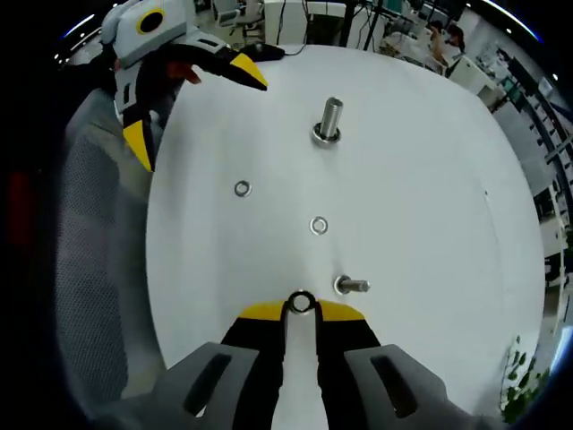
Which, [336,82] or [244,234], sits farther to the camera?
[336,82]

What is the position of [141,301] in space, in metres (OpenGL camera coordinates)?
(-0.188, -0.102, -0.161)

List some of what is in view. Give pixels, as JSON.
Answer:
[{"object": "held washer", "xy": [302, 302]}]

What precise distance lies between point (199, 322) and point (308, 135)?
26.3cm

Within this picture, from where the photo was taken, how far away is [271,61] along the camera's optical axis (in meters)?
0.306

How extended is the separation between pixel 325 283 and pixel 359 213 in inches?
3.39

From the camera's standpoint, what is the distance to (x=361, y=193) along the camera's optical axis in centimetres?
21.4

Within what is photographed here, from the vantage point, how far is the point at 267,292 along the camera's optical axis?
17.7 cm

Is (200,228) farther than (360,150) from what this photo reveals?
No

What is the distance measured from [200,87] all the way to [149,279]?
1.141 feet

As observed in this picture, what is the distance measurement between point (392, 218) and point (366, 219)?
3.6cm

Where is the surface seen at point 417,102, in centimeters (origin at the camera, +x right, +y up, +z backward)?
(27.3, 25.6, -29.3)

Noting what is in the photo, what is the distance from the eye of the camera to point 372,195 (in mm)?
214

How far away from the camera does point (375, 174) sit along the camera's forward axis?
0.224m

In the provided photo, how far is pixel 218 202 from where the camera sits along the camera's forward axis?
20.3 centimetres

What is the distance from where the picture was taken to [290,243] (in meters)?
0.193

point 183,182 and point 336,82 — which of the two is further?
point 336,82

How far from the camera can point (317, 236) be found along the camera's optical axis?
19.6 centimetres
